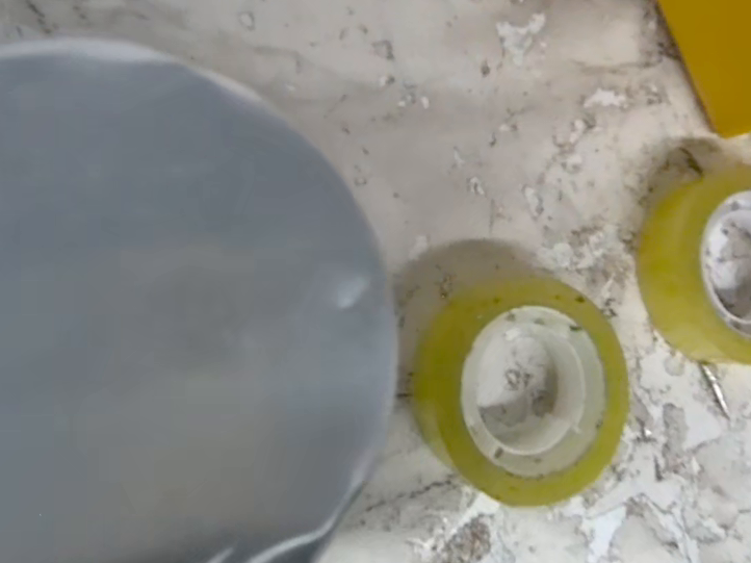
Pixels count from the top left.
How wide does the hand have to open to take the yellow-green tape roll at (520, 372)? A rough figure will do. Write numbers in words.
five centimetres
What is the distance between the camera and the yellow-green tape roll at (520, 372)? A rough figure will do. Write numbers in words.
eighteen centimetres
